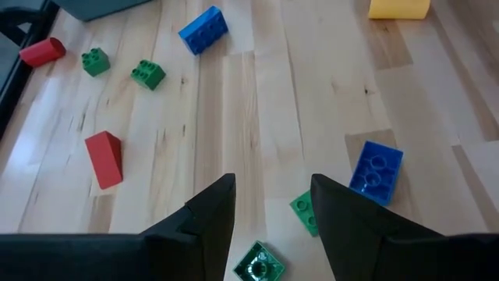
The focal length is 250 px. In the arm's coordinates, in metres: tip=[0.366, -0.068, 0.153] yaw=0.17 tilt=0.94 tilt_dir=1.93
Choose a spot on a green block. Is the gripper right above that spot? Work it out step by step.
Green block: pixel (257, 266)
Going straight down, the gripper lands at: (303, 247)
Gap right in the image ≈ -0.037 m
Gap up in the image ≈ -0.016 m
Image right, in the arm's axes = (cos(yaw), sin(yaw)) = (cos(0.17), sin(0.17)) = (0.986, 0.169)
Image up, in the arm's axes = (-sin(yaw), cos(yaw)) = (-0.169, 0.986)
Move = gap right × image right + gap up × image up = -0.037 × (0.986, 0.169) + (-0.016) × (-0.169, 0.986) = (-0.034, -0.022) m
Goal = tip + move = (0.366, -0.068) + (-0.034, -0.022) = (0.332, -0.090) m
Distance to move = √((-0.034)² + (-0.022)²) = 0.040 m
Lined up (within 0.02 m)? 0.040 ≥ 0.02, so no
